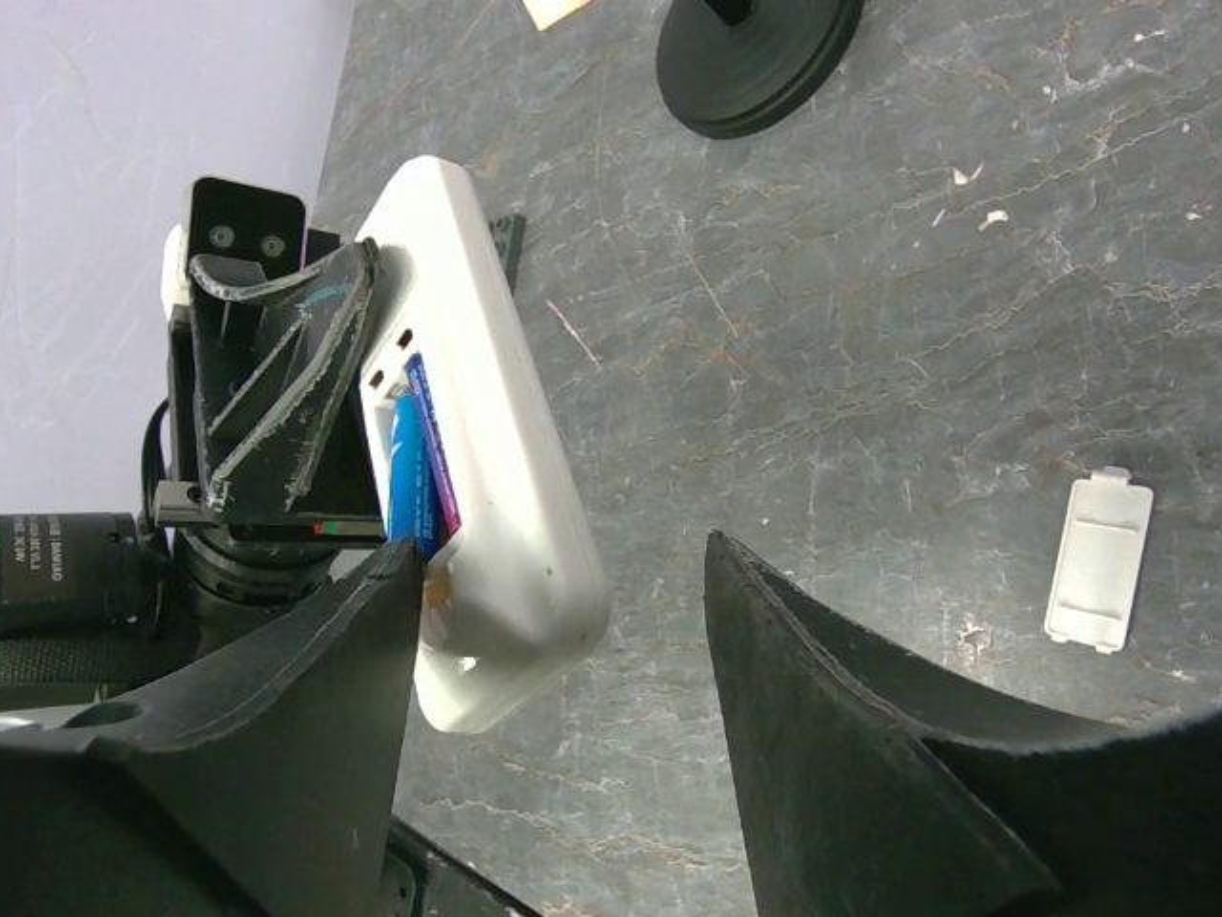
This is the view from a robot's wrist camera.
* **the small white battery cover located at x=1096, y=560 tip-to-tip length (cm):** 6.1
* **distance from the small white battery cover located at x=1096, y=560 to the blue battery located at x=413, y=469 (cm):** 24.2
* **the remote control located at x=499, y=478 vs the small white battery cover located at x=1096, y=560 farther:** small white battery cover
